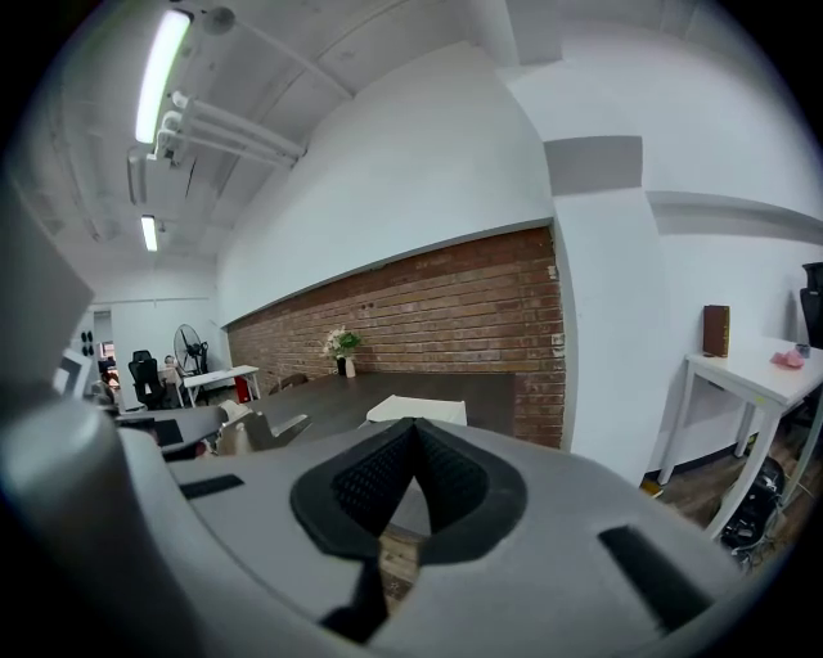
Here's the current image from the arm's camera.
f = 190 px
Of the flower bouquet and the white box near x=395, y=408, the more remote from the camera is the flower bouquet.
